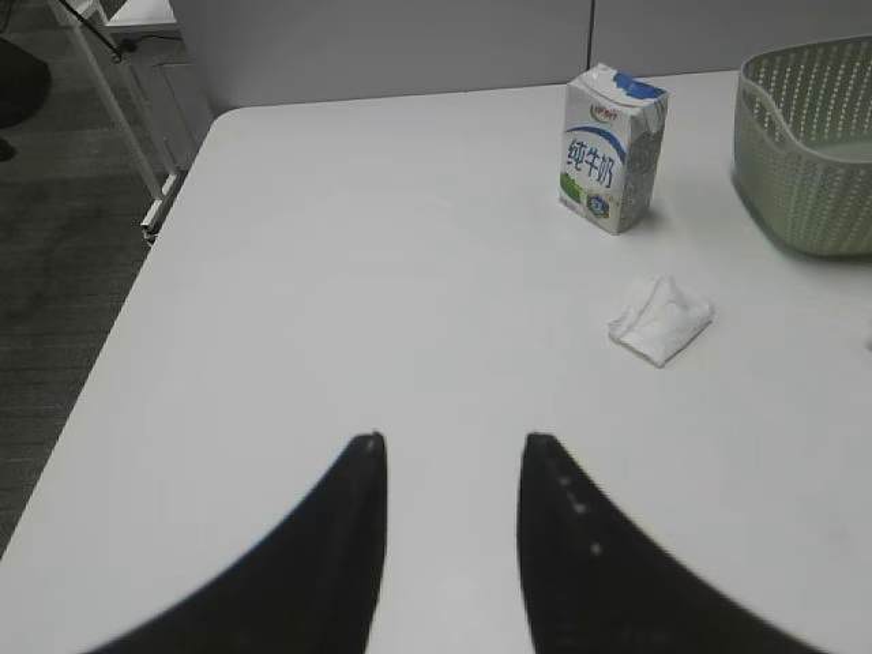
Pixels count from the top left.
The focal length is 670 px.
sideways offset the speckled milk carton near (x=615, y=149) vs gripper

Laterally, the speckled milk carton near (x=615, y=149) lies away from the gripper tips by 4.4 in to the right.

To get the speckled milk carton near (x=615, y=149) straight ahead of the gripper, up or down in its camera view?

Per the wrist feed, pointing the jaws at the speckled milk carton near (x=615, y=149) needs a move up.

